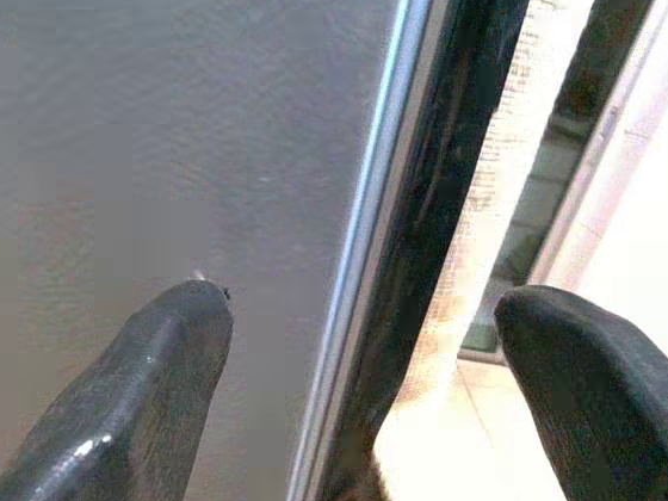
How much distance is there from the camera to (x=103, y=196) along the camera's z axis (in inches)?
4.39

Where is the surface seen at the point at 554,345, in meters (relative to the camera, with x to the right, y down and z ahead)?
(0.037, 0.016, 0.082)

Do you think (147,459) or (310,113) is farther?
(310,113)

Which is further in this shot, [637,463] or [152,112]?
[152,112]

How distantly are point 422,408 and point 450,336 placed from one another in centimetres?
2.5

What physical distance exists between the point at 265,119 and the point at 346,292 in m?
0.049

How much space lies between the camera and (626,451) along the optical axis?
63 mm

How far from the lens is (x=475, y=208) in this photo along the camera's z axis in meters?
0.115

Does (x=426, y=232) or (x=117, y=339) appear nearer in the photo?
(x=117, y=339)

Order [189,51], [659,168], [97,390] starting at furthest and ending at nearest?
[659,168]
[189,51]
[97,390]

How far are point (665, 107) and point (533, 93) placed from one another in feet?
3.600

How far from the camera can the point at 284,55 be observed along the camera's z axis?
105 mm

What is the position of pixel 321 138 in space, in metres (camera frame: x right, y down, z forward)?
(-0.003, -0.026, 0.116)

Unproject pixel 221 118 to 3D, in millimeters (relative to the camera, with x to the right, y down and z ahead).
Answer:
(-25, -29, 106)

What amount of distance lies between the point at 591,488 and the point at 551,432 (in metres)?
0.012

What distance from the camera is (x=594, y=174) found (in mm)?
1118

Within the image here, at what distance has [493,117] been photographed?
0.106m

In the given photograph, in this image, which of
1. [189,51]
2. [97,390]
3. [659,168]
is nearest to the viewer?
[97,390]

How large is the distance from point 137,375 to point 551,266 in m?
1.298

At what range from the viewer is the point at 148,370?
0.211 feet

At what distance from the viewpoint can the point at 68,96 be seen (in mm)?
102

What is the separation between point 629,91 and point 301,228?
1.153 m

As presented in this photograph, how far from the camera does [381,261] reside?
0.125 meters
